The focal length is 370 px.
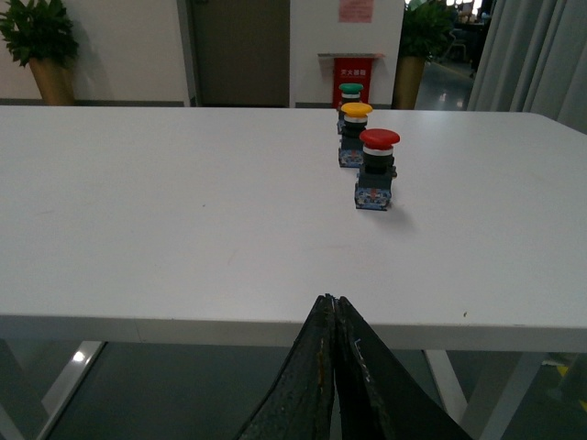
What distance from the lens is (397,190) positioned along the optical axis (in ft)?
1.35

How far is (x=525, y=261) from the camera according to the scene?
30.1cm

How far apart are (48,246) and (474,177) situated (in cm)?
46.7

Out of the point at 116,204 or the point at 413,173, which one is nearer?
the point at 116,204

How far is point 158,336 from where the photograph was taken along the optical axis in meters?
0.25

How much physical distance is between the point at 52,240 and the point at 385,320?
11.68 inches

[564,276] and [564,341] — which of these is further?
[564,276]

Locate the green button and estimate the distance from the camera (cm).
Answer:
[350, 91], 55.7 cm

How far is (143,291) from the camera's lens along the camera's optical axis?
0.881 ft

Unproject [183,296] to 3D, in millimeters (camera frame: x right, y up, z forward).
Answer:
(-79, -52, 263)

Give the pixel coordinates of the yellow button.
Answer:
[355,133]

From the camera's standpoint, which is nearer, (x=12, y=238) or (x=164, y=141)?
(x=12, y=238)

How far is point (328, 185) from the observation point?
421mm

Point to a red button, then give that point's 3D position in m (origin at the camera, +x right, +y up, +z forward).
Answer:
(378, 170), at (0.081, 0.052, 0.348)

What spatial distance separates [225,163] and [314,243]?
22.1cm

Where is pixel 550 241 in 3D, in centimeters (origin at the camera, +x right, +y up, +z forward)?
(23.3, -1.5, 32.7)

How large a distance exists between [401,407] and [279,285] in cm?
21.5

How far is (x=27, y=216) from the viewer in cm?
36.6

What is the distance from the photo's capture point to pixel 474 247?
0.32 m

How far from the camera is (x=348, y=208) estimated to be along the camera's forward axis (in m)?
0.38
